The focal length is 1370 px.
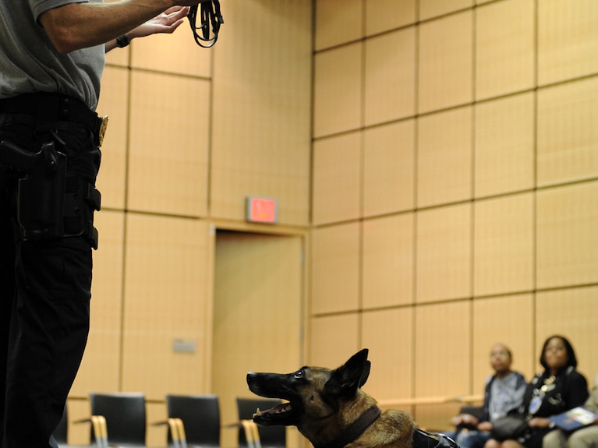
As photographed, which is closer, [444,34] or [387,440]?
[387,440]

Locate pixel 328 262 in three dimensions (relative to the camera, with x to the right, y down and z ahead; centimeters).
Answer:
(28, 37, 1308)

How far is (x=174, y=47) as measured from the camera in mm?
12846

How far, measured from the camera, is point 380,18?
504 inches

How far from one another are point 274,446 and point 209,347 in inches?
65.3

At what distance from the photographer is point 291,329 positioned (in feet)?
42.9

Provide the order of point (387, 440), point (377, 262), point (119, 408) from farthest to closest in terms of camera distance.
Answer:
point (377, 262) → point (119, 408) → point (387, 440)

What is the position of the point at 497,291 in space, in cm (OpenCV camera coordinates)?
(165, 56, 1135)

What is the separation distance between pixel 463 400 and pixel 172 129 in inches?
146

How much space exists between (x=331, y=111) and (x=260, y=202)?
44.6 inches

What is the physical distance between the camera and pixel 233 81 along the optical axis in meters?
13.0

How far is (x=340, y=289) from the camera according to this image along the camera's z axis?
42.3 ft

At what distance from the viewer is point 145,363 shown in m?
12.2

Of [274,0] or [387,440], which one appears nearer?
[387,440]

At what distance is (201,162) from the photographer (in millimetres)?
12797

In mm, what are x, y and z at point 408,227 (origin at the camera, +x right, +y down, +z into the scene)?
(985, 29, 12304)

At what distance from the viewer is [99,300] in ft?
39.4

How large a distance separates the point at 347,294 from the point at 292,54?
2.43m

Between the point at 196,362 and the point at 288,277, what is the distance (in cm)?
128

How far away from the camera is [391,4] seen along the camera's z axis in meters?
12.7

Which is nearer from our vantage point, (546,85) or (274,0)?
(546,85)

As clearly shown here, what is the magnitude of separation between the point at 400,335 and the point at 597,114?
2788 mm

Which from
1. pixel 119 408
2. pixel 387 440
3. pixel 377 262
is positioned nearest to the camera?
pixel 387 440
